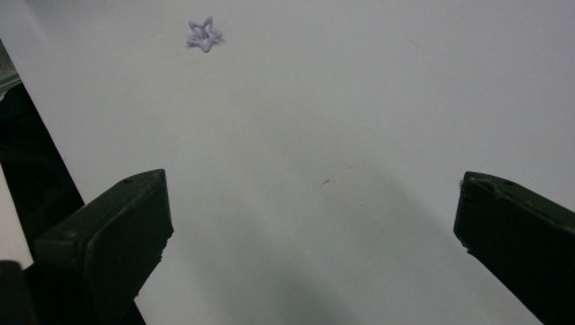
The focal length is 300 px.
- Range to the spot at pixel 179,94?
A. 218 mm
B. 129 mm
C. 76 mm
- A.
- I need the depth offset of the spot at pixel 166,100 relative to the spot at pixel 282,280, please.
A. 25 mm
B. 60 mm
C. 39 mm
D. 94 mm
- B.
- So how much further back is the spot at pixel 461,18 than the spot at pixel 464,287, then?
A. 194 mm
B. 104 mm
- B.
- Distance of the spot at pixel 497,190 from the lens?
A. 44 mm
B. 24 mm
C. 79 mm
- C.
- From the camera, how far is the spot at pixel 101,134?
A. 96 mm
B. 201 mm
- B.
